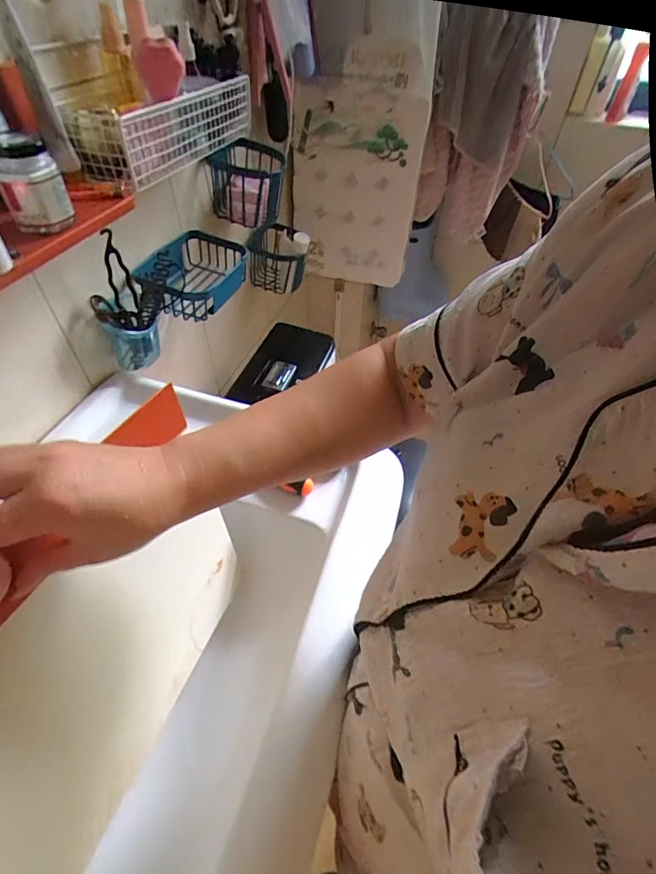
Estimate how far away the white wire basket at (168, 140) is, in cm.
56.0
